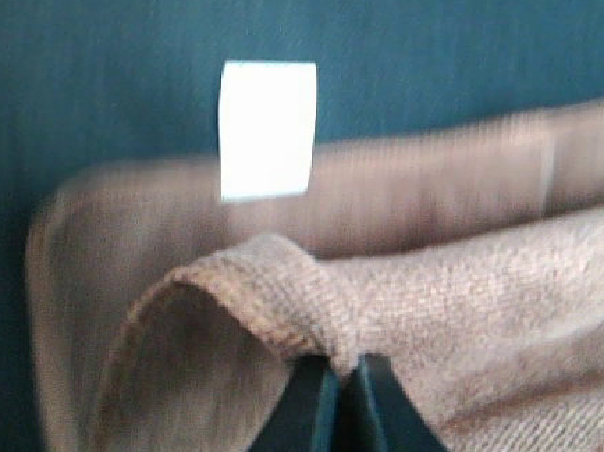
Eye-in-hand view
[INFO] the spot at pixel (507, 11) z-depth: 25.5 centimeters
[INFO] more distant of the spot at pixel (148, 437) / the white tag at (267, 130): the white tag at (267, 130)
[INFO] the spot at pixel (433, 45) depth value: 23.9 centimeters
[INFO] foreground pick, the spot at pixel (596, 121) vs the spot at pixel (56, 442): the spot at pixel (56, 442)
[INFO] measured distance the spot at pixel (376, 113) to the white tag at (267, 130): 3.9 centimeters
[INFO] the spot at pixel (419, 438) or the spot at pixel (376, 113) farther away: the spot at pixel (376, 113)
